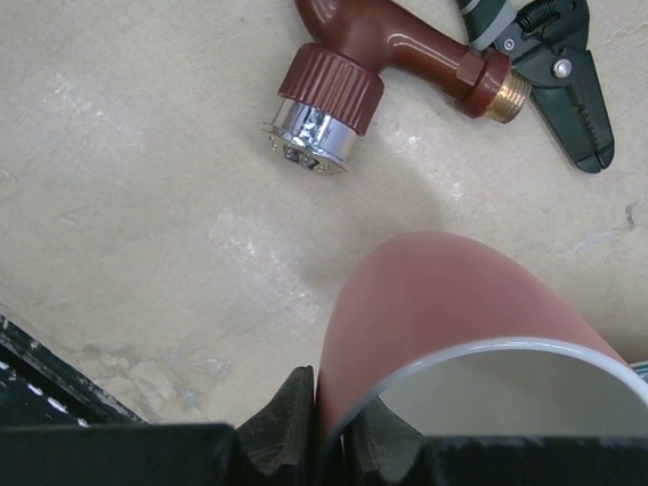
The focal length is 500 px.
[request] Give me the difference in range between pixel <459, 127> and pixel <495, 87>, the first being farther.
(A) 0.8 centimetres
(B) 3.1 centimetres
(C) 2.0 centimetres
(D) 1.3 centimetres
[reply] B
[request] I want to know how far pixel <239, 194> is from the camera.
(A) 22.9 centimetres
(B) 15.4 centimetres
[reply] A
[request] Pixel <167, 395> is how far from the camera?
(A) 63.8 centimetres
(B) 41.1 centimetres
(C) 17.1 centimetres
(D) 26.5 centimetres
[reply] D
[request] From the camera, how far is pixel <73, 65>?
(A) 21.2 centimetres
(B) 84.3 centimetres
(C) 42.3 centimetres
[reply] A
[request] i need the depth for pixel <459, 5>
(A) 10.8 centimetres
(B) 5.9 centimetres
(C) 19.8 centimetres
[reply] C
